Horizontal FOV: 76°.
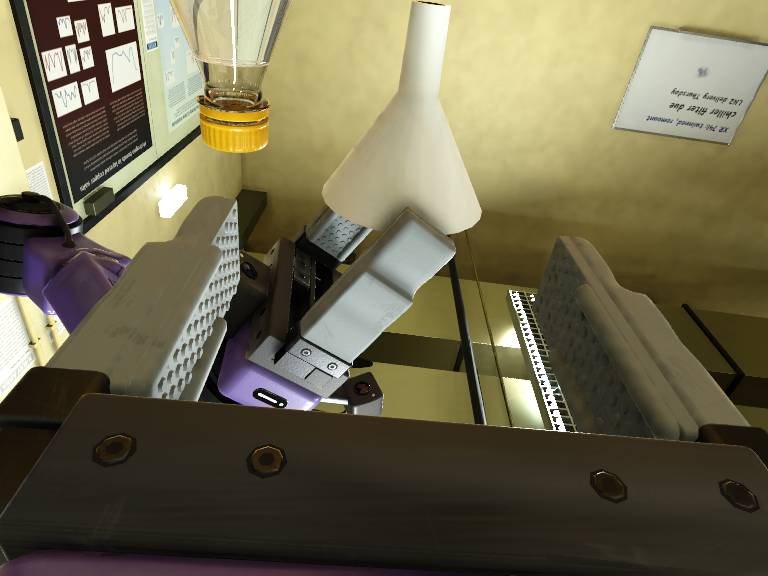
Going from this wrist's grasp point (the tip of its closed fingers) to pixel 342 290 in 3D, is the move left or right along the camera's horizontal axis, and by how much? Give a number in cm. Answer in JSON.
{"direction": "left", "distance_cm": 2.1}

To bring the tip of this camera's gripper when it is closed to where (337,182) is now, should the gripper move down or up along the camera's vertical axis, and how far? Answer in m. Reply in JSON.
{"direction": "up", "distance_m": 0.039}

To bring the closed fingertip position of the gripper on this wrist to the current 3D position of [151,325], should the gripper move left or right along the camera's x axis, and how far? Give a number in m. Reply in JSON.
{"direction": "left", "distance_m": 0.047}

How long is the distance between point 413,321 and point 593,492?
385.0cm

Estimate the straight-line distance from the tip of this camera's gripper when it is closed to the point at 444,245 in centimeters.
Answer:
5.8

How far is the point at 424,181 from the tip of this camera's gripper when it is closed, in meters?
0.07

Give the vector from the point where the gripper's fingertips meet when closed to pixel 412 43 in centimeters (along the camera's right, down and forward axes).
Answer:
(0.8, -9.1, 4.9)

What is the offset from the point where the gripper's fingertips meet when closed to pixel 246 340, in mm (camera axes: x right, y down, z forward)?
(-72, 36, 94)

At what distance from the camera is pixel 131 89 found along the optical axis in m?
2.73

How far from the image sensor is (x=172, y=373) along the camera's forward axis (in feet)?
0.33

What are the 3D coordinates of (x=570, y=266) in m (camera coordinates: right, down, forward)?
(0.052, -0.006, 0.138)

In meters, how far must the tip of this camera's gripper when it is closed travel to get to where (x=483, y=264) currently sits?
5.68

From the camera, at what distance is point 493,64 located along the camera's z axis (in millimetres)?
4530

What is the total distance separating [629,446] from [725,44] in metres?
5.67

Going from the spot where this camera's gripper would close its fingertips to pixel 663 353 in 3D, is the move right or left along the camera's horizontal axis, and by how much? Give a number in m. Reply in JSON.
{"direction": "right", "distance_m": 0.055}

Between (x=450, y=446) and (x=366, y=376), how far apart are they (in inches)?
11.27

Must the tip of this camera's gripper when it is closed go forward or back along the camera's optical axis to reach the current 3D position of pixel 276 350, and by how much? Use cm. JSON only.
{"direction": "forward", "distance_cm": 7.9}

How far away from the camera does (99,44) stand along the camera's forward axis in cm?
237.4

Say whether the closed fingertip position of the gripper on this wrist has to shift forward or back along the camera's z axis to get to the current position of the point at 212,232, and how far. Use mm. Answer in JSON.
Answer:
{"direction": "back", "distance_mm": 30}

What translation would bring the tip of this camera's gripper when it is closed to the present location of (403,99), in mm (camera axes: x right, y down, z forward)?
(5, -72, 60)
